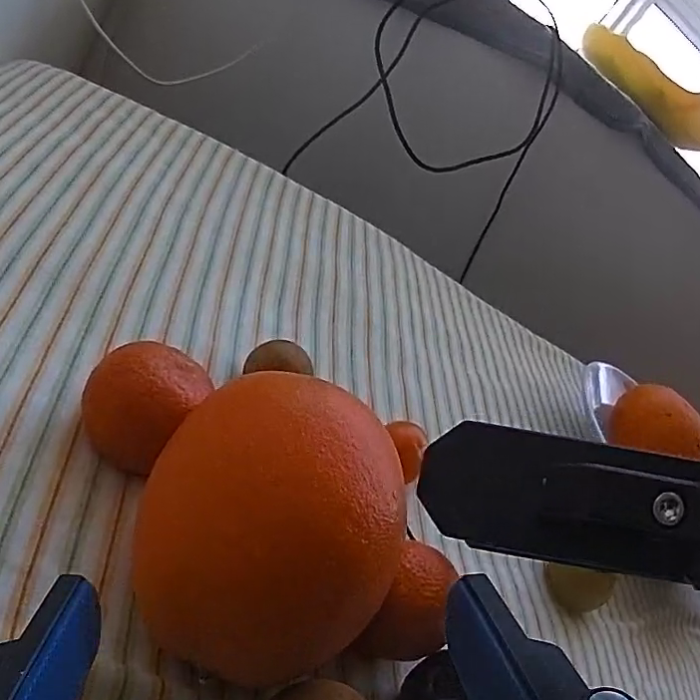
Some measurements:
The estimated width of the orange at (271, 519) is 6 centimeters.
